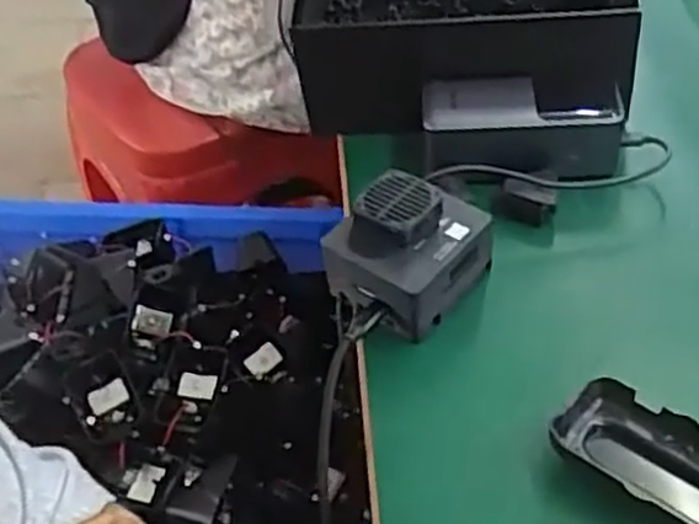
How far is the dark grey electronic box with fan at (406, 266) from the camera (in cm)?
50.5
